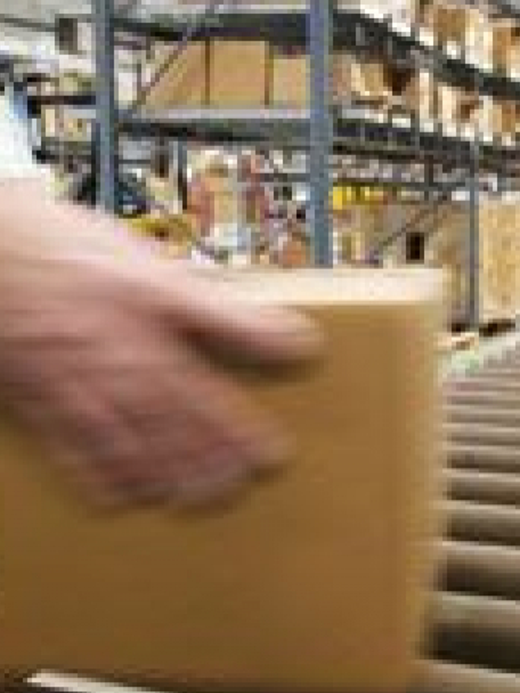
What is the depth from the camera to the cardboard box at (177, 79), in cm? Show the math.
Edge pixels: (209, 42), (154, 108)
Actual size parallel to the image plane: about 38.4 cm
Size in the image = sqrt((209 - 154)^2 + (108 - 42)^2) = 86 px
Focal length: about 1330 px
Distance = focal length * actual size / size in the image = 1330 * 38.4 / 86 = 593.9 cm
